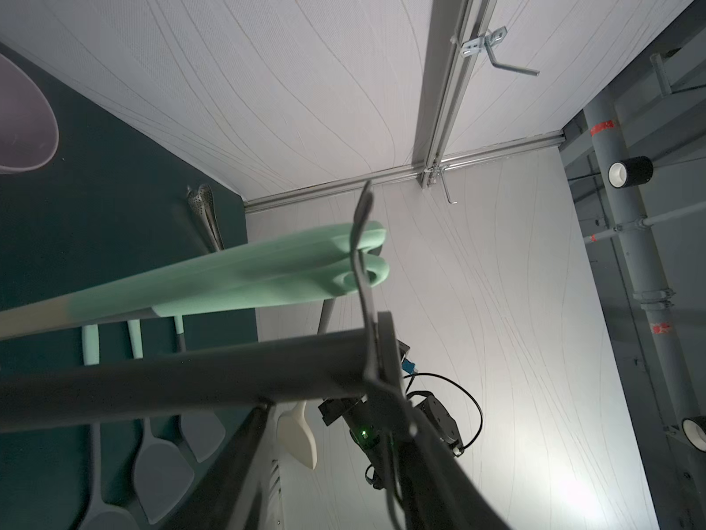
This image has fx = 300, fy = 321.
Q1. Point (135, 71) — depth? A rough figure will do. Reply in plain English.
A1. The photo places point (135, 71) at a depth of 16 in.

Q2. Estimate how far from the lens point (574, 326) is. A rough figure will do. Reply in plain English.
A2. From the viewpoint of this photo, point (574, 326) is 32 in away.

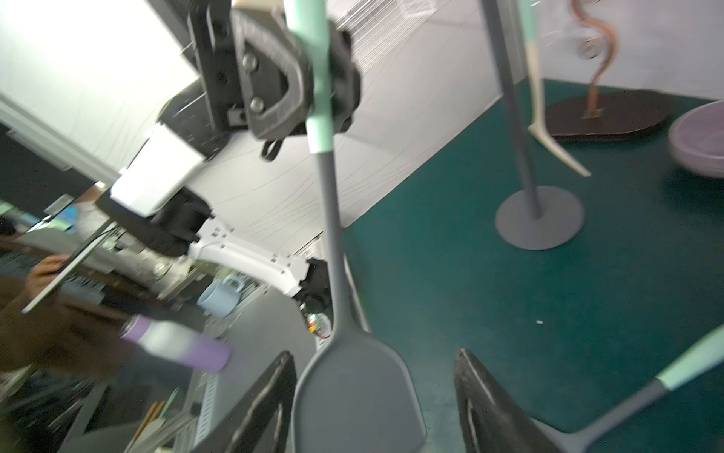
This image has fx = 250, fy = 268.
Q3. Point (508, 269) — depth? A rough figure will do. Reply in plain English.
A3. The photo places point (508, 269) at a depth of 18 in.

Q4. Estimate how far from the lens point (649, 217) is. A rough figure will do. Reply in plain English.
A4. From the viewpoint of this photo, point (649, 217) is 16 in away.

